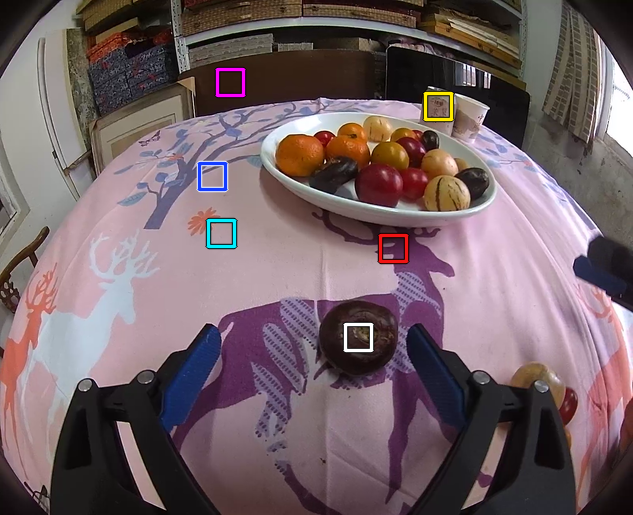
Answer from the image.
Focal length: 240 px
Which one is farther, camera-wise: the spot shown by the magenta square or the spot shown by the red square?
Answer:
The spot shown by the magenta square.
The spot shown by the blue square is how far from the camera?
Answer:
25.4 cm.
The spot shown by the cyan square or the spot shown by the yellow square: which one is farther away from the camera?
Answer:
The spot shown by the yellow square.
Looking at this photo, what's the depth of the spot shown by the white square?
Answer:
10.9 cm.
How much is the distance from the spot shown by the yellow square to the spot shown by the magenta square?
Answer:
93.8 cm.
